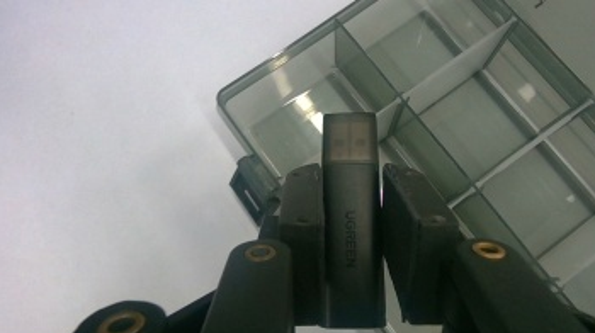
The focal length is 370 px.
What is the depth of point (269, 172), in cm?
15.4
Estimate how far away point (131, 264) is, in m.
0.188
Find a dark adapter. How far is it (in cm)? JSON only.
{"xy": [352, 296], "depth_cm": 9.2}
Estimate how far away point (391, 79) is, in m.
0.201
